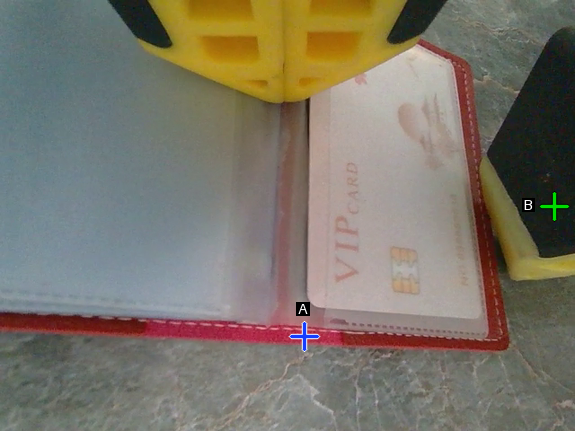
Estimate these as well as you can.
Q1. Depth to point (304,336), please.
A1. I'd say 3.1 inches.

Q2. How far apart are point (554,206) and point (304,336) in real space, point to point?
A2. My estimate is 2.6 inches.

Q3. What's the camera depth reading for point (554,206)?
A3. It's 3.2 inches away.

